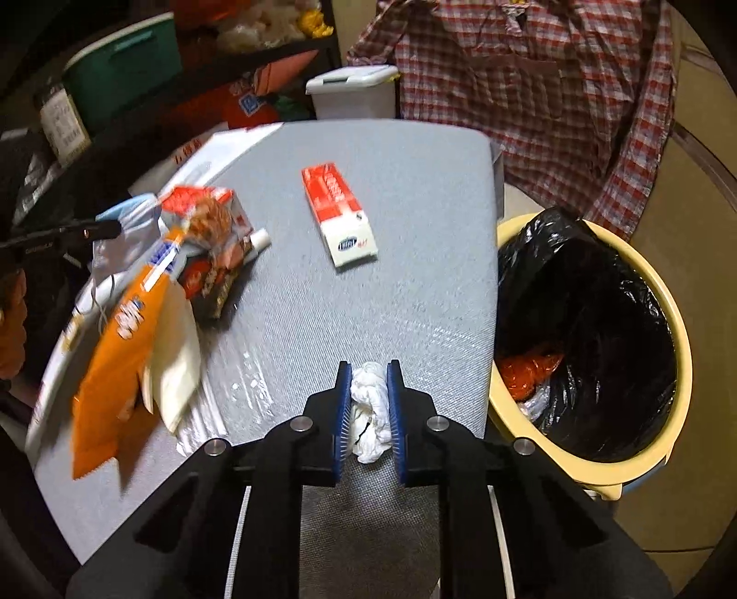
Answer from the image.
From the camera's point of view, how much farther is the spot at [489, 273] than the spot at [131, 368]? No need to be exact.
Just about 7 cm.
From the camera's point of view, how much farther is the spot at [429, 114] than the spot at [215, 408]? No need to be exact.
Just about 55 cm.
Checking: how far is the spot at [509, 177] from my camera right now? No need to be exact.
The camera is 74 cm from the spot at [509, 177].
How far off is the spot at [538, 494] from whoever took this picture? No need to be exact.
It's 5 cm away.
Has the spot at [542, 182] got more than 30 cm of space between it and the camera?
yes
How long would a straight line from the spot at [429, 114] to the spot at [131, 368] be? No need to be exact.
That's roughly 90 cm.
